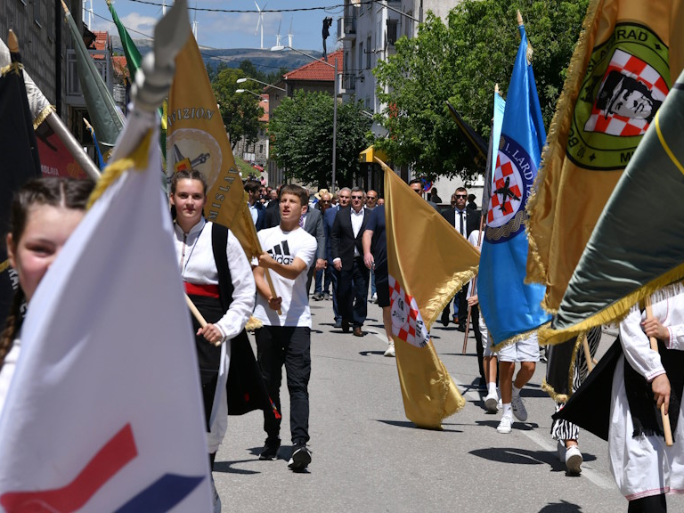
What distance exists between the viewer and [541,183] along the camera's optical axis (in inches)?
210

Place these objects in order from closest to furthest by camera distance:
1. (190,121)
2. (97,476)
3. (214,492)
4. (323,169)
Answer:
(97,476), (214,492), (190,121), (323,169)

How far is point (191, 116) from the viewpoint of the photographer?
6866 mm

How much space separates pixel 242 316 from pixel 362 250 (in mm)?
10719

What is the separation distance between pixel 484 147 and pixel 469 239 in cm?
102

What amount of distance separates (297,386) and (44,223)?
5574 mm

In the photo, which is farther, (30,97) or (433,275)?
(433,275)

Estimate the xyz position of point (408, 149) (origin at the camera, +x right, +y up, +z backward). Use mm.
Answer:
(2365, 3825, -39159)

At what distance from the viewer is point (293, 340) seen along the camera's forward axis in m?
7.82

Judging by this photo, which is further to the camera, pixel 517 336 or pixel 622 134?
pixel 517 336

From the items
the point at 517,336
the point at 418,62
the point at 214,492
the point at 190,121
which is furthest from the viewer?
the point at 418,62

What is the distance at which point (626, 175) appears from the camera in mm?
3635

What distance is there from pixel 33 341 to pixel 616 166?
3.55 m

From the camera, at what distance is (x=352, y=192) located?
15989 millimetres

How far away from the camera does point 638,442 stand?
521 cm

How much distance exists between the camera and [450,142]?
1482 inches

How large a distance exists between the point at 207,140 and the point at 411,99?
31.5m

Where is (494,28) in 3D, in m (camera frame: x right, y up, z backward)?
(4.34, 6.47, -31.15)

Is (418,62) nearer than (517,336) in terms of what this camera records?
No

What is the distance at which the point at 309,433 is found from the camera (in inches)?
346

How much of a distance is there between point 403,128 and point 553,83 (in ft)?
25.2

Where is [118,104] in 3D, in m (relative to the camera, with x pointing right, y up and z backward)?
(-5.63, 3.84, -28.02)

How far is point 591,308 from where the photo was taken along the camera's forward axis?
3722 mm
